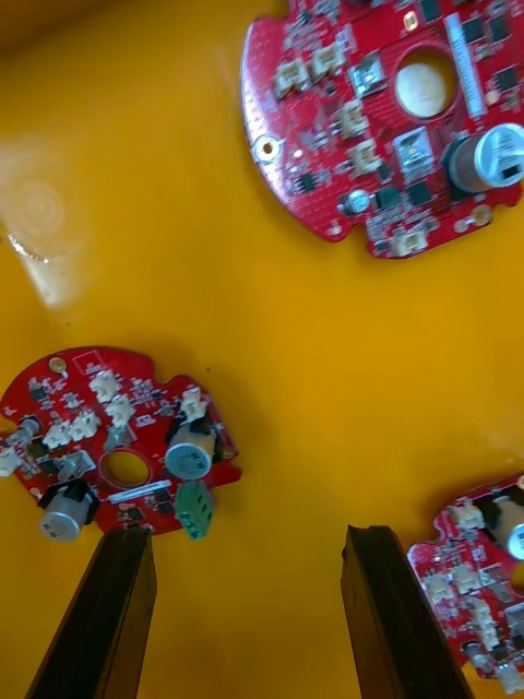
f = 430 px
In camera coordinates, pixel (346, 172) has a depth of 5.0 inches.
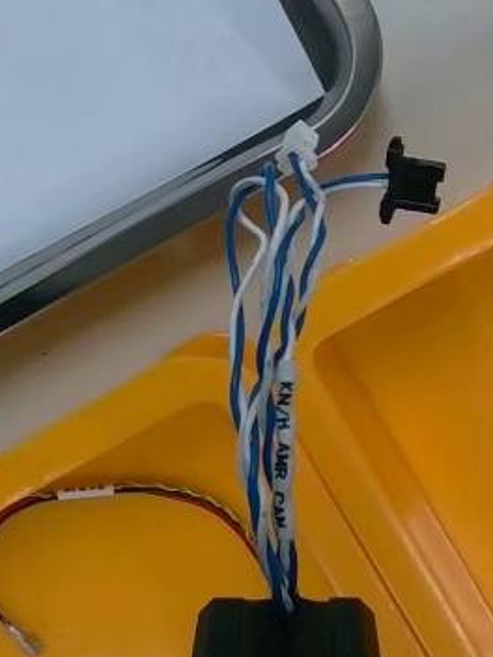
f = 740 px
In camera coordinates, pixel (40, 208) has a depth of 11.3 inches.
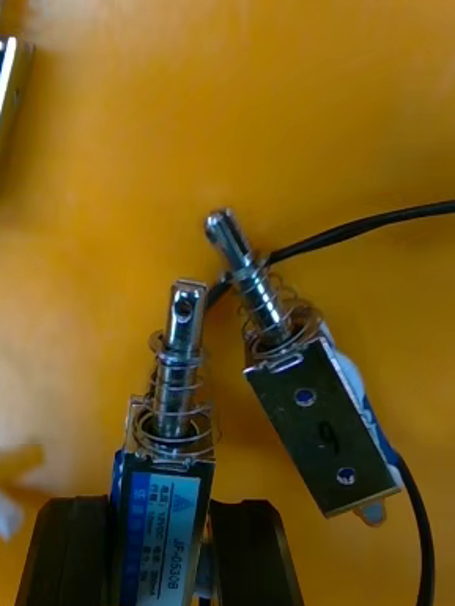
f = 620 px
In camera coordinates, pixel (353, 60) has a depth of 3.6 inches.
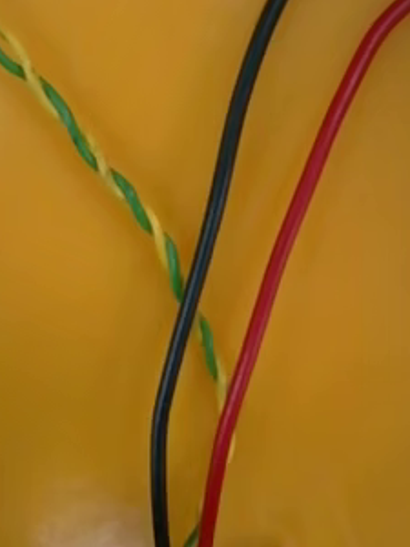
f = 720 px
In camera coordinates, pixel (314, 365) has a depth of 3.5 inches.
